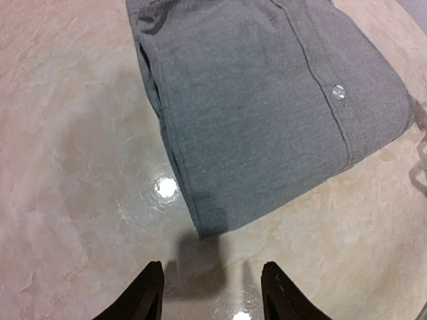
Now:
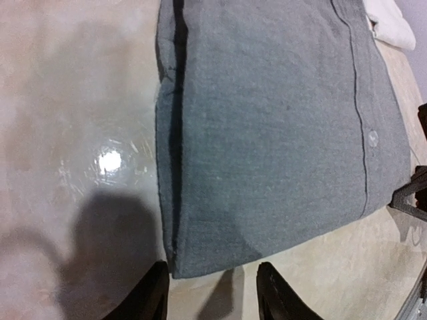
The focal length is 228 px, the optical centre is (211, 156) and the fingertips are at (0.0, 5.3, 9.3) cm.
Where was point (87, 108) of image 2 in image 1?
[122, 166]
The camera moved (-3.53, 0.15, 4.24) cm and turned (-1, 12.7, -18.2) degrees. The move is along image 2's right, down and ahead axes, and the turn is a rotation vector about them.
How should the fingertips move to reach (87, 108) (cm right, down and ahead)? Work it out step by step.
Match in image 1: (122, 166)
Lens distortion: too large to triangulate
Estimated depth ≈ 9.5 cm
Right of the camera ≈ -5.9 cm
Down from the camera ≈ -2.3 cm
Offset = (right, down, depth) - fingertips = (-5.9, -2.3, 9.5) - (0.0, 5.3, 9.3) = (-5.9, -7.6, 0.2) cm
Between the fingers? no
